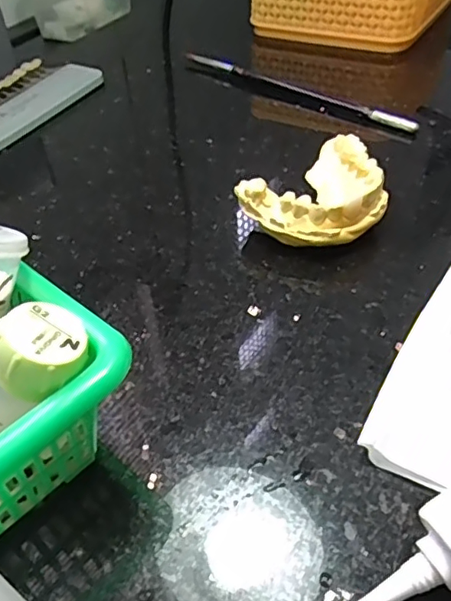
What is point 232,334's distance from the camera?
0.232m

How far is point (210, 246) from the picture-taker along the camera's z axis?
0.899 feet

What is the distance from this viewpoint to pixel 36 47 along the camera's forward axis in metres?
0.542

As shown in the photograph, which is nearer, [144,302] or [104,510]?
[104,510]

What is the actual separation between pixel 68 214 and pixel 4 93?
6.63 inches

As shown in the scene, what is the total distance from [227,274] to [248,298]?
19 millimetres

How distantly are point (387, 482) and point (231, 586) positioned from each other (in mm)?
61

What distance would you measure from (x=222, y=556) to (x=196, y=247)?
0.498 feet

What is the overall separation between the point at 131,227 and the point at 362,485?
0.569 ft

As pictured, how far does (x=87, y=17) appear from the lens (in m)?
0.531

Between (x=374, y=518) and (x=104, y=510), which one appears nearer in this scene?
(x=374, y=518)

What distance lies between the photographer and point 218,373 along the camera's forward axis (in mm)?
217

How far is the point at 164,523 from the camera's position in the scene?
0.172 metres

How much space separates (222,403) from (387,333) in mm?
74

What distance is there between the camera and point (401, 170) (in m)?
0.310

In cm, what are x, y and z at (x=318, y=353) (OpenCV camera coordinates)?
(3.7, 2.1, 22.2)

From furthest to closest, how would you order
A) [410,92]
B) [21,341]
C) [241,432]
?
[410,92] → [241,432] → [21,341]

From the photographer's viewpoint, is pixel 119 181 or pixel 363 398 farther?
pixel 119 181

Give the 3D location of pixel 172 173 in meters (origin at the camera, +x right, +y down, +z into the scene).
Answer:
(-0.031, -0.072, 0.323)

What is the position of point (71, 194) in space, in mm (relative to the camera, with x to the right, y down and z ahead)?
(-87, -60, 314)

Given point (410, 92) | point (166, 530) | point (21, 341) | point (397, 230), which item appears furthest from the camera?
point (410, 92)

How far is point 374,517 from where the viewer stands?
17.2 cm

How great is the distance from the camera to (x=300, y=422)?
0.199 metres
